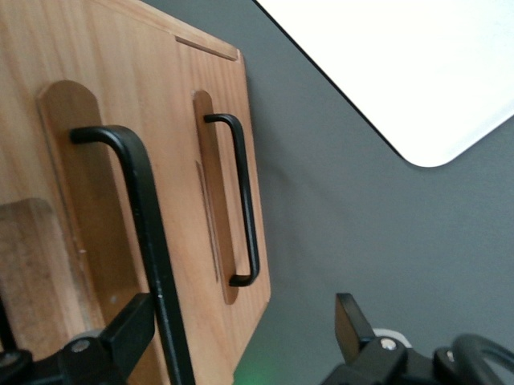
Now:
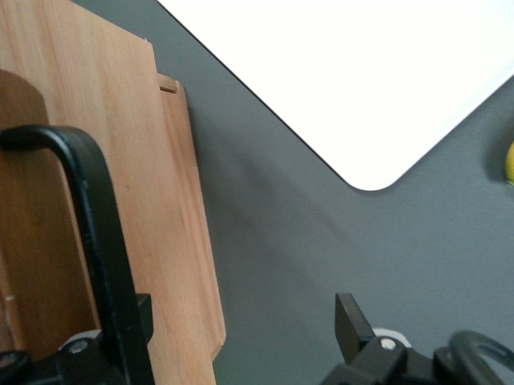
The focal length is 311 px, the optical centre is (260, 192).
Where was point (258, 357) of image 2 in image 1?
[298, 313]
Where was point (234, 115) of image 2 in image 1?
[293, 86]
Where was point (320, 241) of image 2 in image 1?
[369, 211]
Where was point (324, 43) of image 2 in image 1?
[394, 16]
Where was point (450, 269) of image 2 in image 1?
[495, 244]
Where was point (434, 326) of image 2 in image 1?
[471, 295]
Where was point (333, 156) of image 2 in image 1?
[391, 131]
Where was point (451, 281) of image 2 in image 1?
[494, 255]
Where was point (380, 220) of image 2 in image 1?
[430, 196]
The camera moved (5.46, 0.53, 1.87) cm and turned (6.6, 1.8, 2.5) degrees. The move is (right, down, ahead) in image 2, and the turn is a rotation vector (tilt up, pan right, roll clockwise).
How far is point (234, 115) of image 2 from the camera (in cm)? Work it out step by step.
Match in image 1: (293, 86)
Lens distortion: small
Corrected for the turn = (293, 86) rotated by (-6.6, -1.8, -2.5) degrees = (279, 124)
Parallax in x = 279 - 234 = 45 px
Pixels from centre = 279 - 260 = 19 px
Depth = (focal length * move right - pixels from centre * move ahead) / parallax = (311 * 5.46 - 19 * 1.87) / 45 = (1698.06 - 35.53) / 45 = 1662.53 / 45 = 36.9 cm
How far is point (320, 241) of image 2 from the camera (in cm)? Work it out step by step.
Match in image 1: (369, 211)
Lens distortion: small
Corrected for the turn = (369, 211) rotated by (-6.6, -1.8, -2.5) degrees = (361, 242)
Parallax in x = 361 - 320 = 41 px
Pixels from centre = 361 - 260 = 101 px
Depth = (focal length * move right - pixels from centre * move ahead) / parallax = (311 * 5.46 - 101 * 1.87) / 41 = (1698.06 - 188.87) / 41 = 1509.19 / 41 = 36.8 cm
